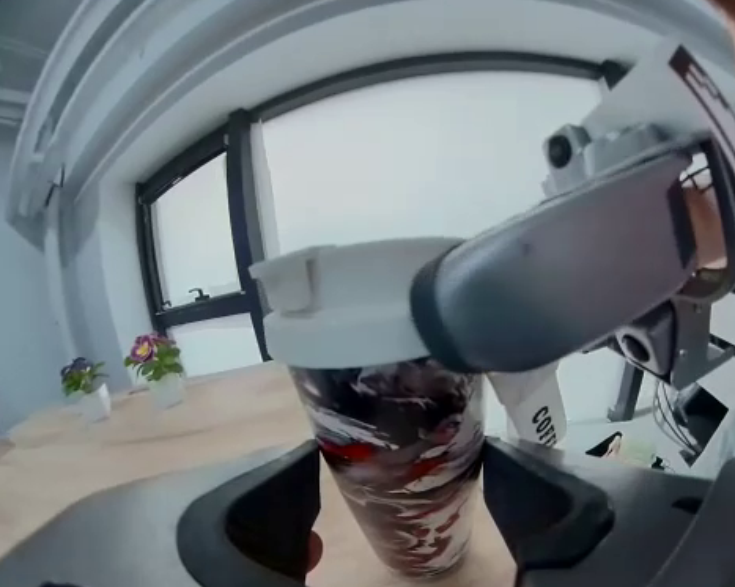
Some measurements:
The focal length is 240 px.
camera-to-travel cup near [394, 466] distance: 5.6 centimetres
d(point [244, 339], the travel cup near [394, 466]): 131.6 centimetres
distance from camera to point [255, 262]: 104.2 centimetres
